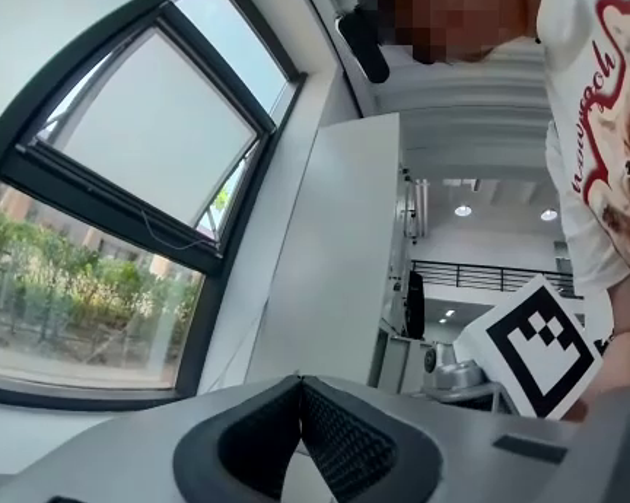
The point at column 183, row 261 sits 78 cm from the camera.
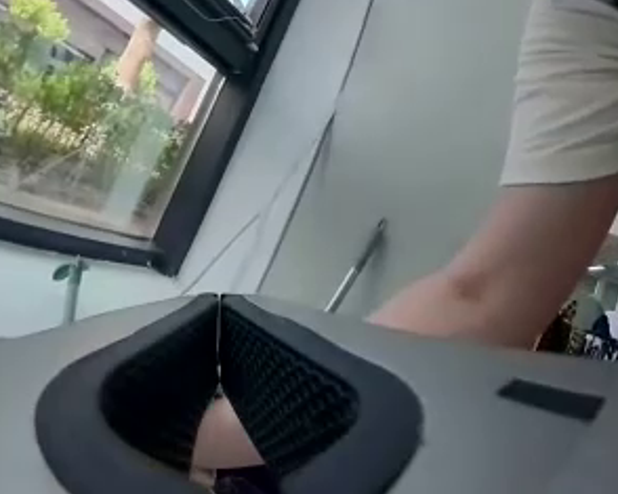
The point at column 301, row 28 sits 78 cm from the camera.
